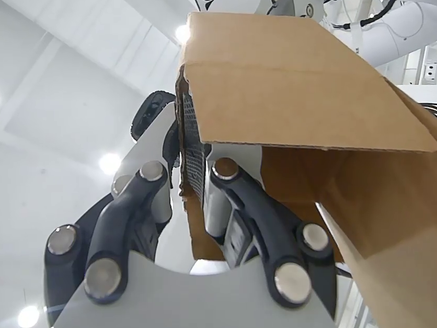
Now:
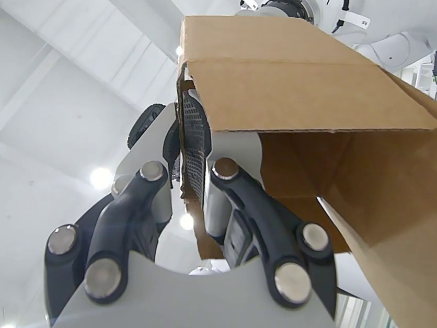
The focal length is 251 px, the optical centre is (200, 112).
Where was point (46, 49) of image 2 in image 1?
[47, 38]
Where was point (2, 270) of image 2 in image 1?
[21, 255]
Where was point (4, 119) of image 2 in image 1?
[11, 109]
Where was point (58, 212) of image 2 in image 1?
[71, 197]
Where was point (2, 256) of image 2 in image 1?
[20, 241]
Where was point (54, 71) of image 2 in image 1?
[57, 60]
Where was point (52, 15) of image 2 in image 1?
[50, 3]
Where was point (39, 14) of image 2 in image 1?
[37, 2]
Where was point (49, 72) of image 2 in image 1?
[51, 61]
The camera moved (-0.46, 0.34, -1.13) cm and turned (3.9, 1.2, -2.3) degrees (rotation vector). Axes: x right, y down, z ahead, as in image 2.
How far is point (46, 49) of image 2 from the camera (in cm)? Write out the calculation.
In image 1: (47, 38)
Lens distortion: small
Without the rotation = (47, 38) rotated by (-3.9, -1.2, 2.3) degrees = (45, 49)
Shift in x = 45 − 46 = -1 px, too small to triangulate
Depth by eye ≈ 282.7 cm
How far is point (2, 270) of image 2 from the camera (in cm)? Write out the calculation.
In image 1: (21, 255)
Lens distortion: too large to triangulate
Depth by eye ≈ 276.5 cm
